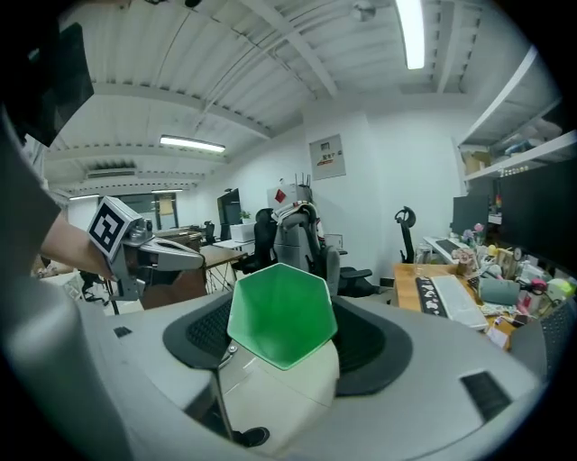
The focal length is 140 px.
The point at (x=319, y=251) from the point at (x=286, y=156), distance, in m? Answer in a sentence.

The point at (x=286, y=156) lies at a distance from the point at (x=319, y=251) of about 1.99 m.

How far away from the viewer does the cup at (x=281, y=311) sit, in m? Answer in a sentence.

Relative to the camera, the cup at (x=281, y=311) sits at a depth of 0.10 m.

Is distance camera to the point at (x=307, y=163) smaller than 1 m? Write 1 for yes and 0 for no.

0

